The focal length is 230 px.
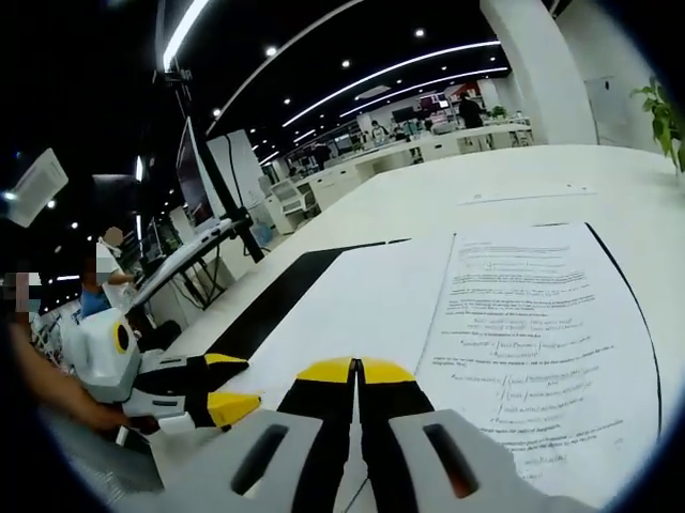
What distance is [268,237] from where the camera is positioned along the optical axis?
3622 mm

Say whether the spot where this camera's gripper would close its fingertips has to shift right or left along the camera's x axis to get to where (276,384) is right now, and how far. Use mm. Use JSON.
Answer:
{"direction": "left", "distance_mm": 70}

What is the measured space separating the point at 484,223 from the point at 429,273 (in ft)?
0.439

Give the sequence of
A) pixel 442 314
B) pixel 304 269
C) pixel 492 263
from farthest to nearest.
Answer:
pixel 304 269 > pixel 492 263 > pixel 442 314

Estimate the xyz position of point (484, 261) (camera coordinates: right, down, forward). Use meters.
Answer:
(0.130, -0.001, 0.195)

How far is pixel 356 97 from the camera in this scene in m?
4.925

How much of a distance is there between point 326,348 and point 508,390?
0.150 meters

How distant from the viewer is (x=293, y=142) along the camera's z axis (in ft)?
17.479

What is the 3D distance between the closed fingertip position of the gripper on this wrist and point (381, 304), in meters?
0.094

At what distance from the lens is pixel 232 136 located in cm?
386.1

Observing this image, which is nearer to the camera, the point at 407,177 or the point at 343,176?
the point at 407,177

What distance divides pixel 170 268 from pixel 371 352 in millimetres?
393

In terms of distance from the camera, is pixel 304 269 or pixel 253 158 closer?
pixel 304 269

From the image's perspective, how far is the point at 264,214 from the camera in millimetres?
3917

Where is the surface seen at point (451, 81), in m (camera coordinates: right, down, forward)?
(2.786, -5.057, 4.352)

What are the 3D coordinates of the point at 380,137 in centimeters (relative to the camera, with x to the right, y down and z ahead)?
(73.4, -317.3, 509.5)

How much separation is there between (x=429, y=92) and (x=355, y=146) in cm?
281.0

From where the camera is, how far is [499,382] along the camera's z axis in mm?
97

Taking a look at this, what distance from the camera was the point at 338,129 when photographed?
5.249 meters

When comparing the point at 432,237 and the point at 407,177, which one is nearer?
the point at 432,237

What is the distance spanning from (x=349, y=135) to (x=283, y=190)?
3.218 meters

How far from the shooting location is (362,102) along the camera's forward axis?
16.532ft

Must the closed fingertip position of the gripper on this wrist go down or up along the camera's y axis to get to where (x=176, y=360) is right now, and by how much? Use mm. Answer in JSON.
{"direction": "down", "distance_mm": 42}

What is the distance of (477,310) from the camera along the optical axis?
0.499ft

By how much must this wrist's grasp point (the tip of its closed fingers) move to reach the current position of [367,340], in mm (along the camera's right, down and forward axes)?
(9, 3, 53)

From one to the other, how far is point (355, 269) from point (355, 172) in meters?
2.361

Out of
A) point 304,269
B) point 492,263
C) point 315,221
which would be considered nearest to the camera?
point 492,263
